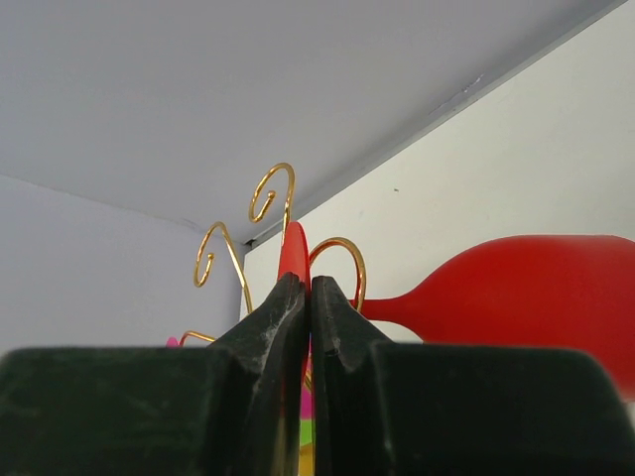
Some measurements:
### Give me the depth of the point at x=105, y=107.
63.3 centimeters.

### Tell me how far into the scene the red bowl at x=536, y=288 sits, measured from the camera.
16.4 centimeters.

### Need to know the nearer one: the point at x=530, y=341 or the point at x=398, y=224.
The point at x=530, y=341.

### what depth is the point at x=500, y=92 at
56.1 centimeters.

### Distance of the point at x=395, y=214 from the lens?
65.4 centimeters.

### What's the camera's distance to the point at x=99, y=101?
62.1 centimeters.

